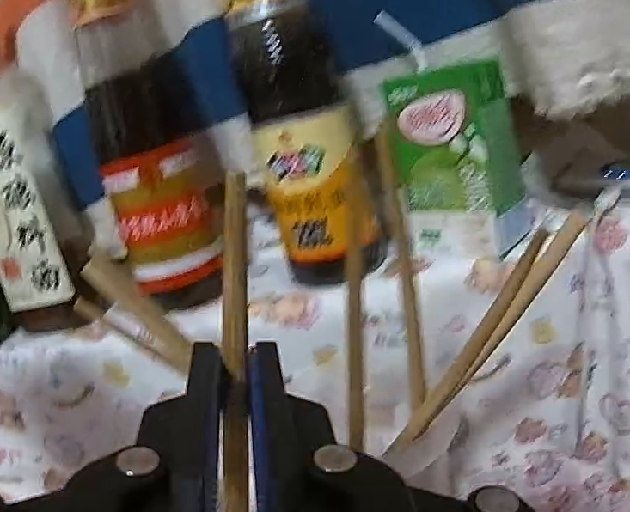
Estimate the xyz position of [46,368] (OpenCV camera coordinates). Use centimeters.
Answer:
(-17.3, 7.7, 30.8)

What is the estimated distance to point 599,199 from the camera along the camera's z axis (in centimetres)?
28.4

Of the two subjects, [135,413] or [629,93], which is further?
[135,413]

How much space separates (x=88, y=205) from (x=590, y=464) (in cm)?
37.8

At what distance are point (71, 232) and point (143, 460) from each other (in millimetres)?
298

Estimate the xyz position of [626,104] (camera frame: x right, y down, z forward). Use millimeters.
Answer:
(244, -109, 341)

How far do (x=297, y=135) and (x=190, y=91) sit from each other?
9.6 centimetres

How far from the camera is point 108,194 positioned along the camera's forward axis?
311 mm

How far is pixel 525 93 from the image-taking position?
0.294m

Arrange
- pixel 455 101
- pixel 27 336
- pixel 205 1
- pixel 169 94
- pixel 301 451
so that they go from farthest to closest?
pixel 27 336
pixel 169 94
pixel 205 1
pixel 455 101
pixel 301 451

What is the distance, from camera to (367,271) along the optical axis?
1.015 ft

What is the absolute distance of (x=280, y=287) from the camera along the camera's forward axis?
0.324 m

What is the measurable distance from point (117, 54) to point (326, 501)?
293 mm

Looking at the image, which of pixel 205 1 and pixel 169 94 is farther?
pixel 169 94

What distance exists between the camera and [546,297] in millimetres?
286

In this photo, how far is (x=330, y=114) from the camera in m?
0.279

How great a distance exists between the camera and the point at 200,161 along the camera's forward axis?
0.335 meters

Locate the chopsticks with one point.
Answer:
[481, 338]
